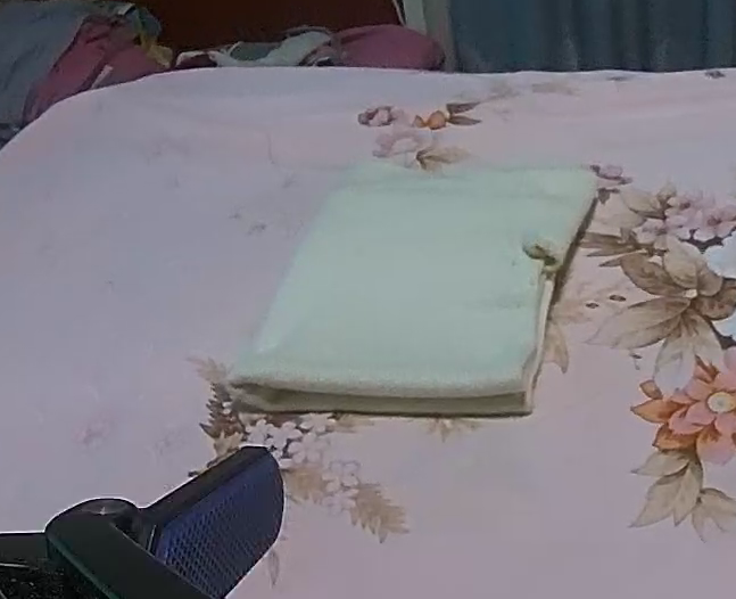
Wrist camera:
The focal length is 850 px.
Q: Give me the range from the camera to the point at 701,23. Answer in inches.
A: Roughly 66.2in
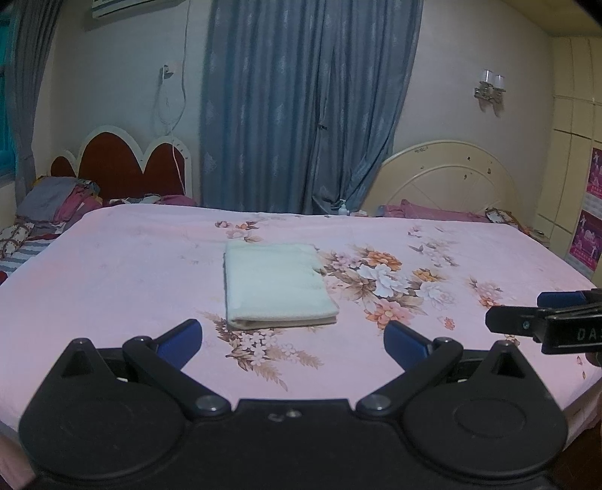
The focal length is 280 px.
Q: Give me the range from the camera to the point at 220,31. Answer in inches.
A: Roughly 53.6in
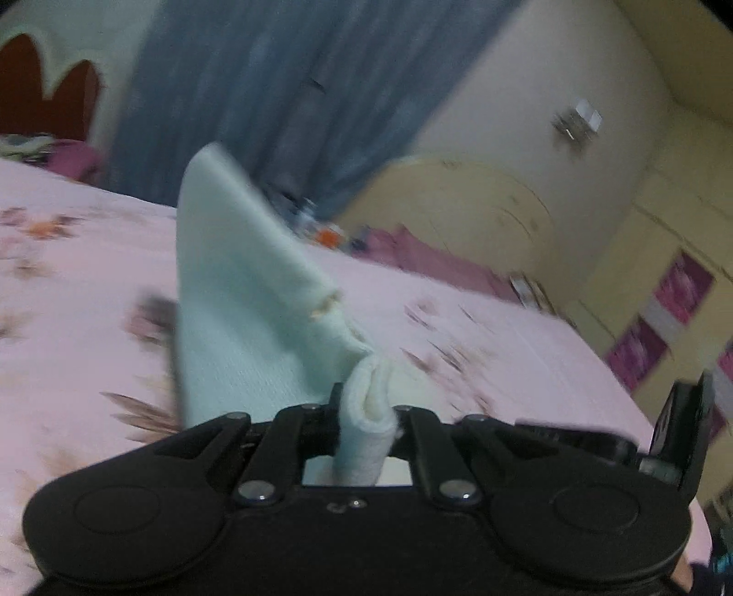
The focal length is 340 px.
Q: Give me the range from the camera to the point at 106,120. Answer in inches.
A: Roughly 39.2in
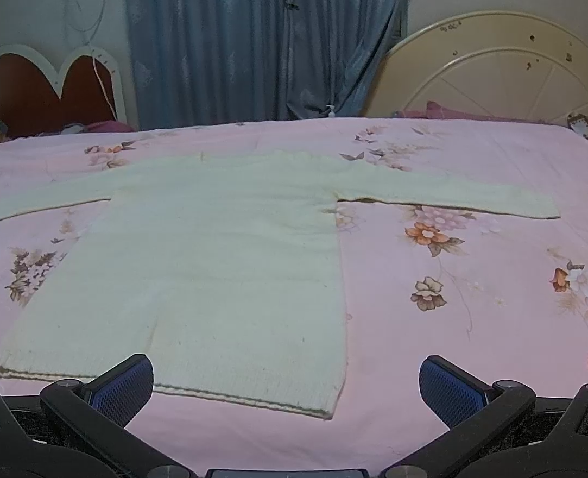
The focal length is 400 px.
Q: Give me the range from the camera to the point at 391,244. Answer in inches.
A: Roughly 19.4in
